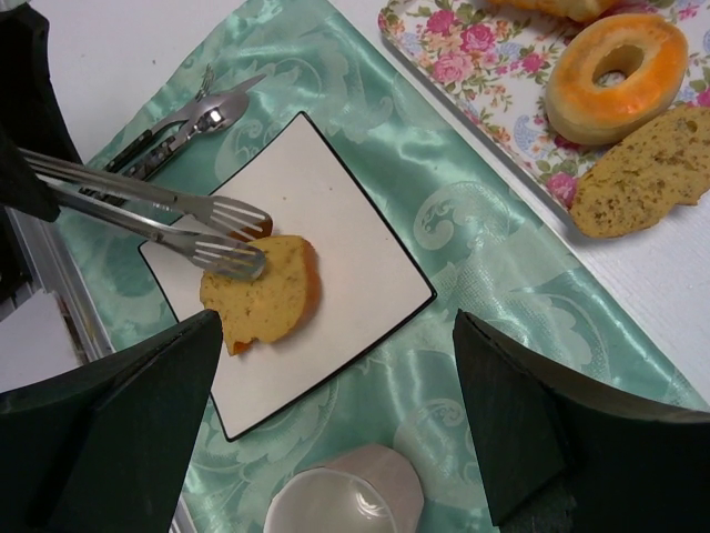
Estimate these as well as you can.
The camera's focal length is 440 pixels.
1. Guess how far pixel (459,223) is from the lens. [millimetres]
353
2. How far back from the lens is the white square plate @ (355,255) (millimetres)?
369
3. I'm checking: the teal mat @ (477,244) further than 700 mm from the camera?
No.
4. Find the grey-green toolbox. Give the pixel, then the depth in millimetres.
No grey-green toolbox in this image.
